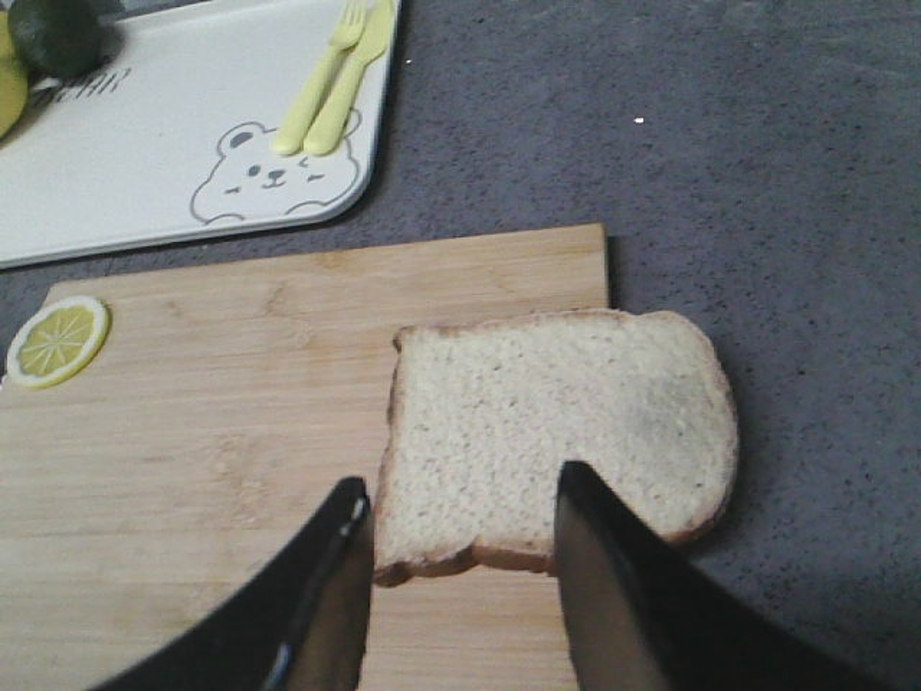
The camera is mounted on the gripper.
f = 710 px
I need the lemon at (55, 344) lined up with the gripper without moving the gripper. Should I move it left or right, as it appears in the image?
Right

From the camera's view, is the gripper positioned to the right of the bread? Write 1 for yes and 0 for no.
0

